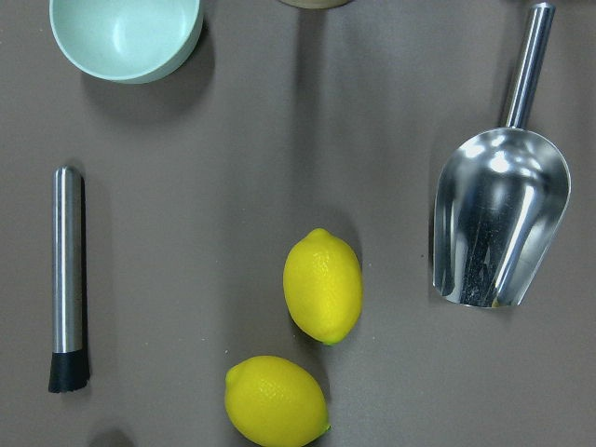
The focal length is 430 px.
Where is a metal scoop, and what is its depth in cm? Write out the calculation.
Location: (504, 188)
Opposite edges: (471, 138), (569, 185)
Size in pixels = √((569 - 471)² + (185 - 138)²) = 109 px
True size ≈ 8.1 cm
Depth = focal length · true size / size in pixels = 430 · 8.1 / 109 = 32.0 cm
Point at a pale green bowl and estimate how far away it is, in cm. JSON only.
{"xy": [121, 41], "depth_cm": 41.3}
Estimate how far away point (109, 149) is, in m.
0.417
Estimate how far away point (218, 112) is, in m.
0.405
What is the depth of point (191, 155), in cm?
40.6
